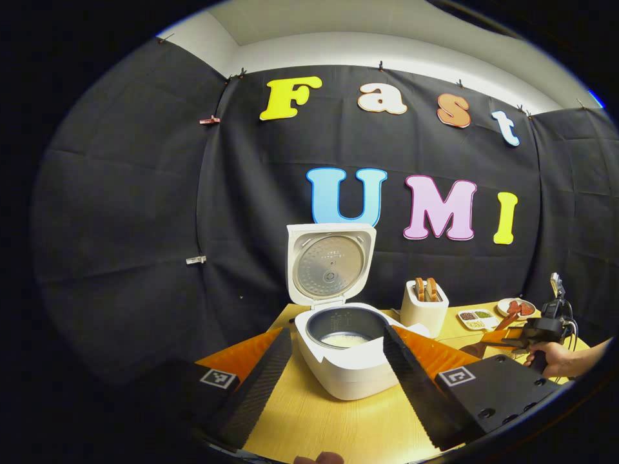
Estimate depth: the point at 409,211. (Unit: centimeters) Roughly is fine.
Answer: 78 cm
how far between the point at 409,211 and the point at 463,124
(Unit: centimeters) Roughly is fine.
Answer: 61 cm
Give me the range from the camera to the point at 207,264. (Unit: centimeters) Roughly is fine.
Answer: 87 cm
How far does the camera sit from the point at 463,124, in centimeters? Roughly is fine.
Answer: 66 cm
